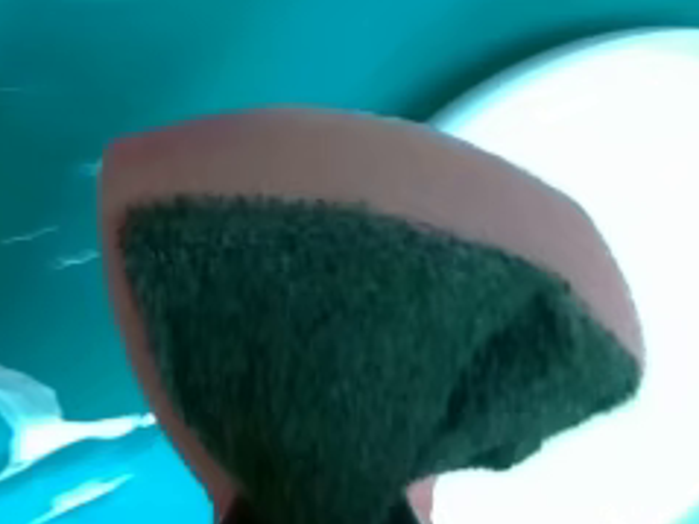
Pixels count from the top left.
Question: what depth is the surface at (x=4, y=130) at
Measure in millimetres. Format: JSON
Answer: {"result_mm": 204}

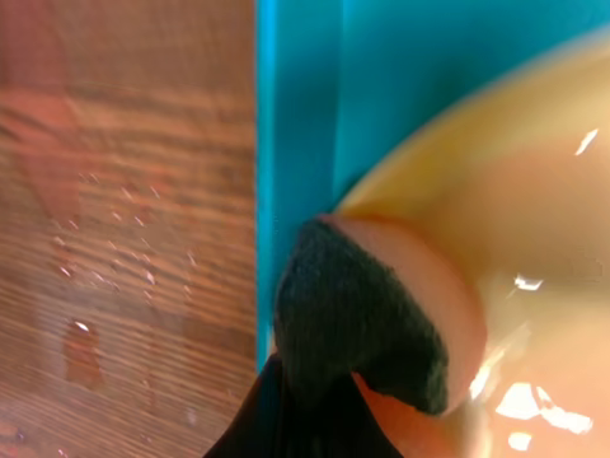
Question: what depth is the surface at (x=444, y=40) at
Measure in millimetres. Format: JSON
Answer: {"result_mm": 86}

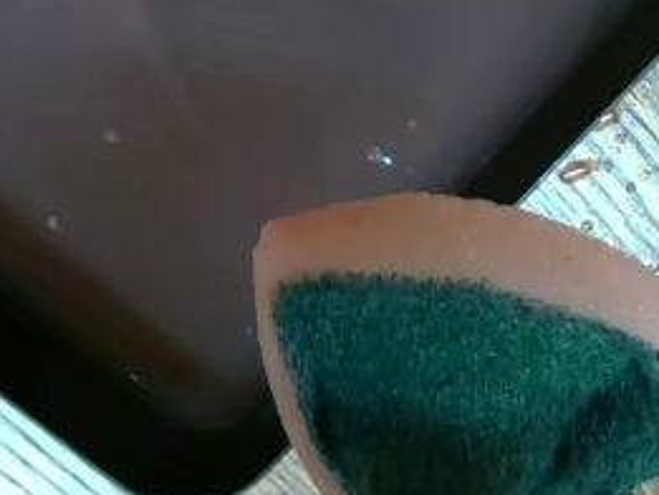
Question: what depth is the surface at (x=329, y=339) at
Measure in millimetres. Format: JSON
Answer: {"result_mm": 90}

